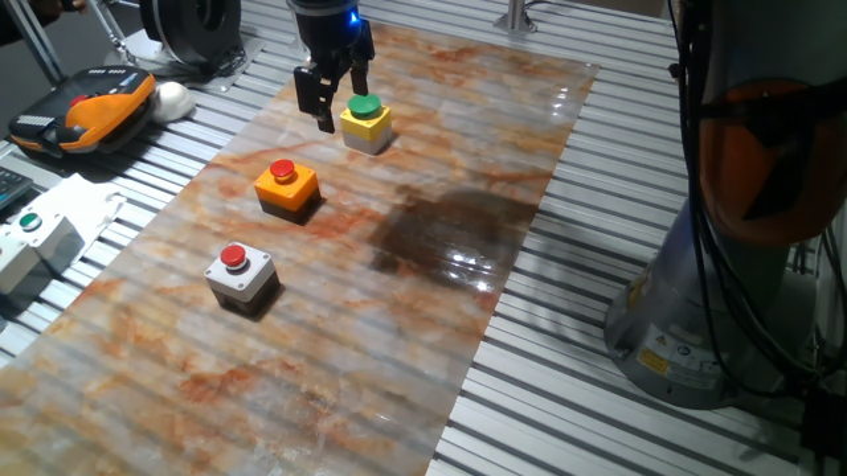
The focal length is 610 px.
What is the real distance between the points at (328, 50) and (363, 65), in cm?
9.0
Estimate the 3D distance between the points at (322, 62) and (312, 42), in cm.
2.5
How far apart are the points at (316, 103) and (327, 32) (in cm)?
8.6
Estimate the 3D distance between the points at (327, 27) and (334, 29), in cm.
0.8
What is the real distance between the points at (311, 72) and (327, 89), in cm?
4.5
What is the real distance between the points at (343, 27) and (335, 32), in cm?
1.1
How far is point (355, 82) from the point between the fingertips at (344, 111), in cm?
4.7
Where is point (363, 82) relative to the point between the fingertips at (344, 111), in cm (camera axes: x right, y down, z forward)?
2.5, -4.2, 0.6
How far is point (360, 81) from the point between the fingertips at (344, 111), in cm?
4.9
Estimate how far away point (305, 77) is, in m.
0.728
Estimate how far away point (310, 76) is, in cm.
72.2
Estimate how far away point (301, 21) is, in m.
0.717
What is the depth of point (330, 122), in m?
0.793
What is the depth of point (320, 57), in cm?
73.6
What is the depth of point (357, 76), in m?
0.841
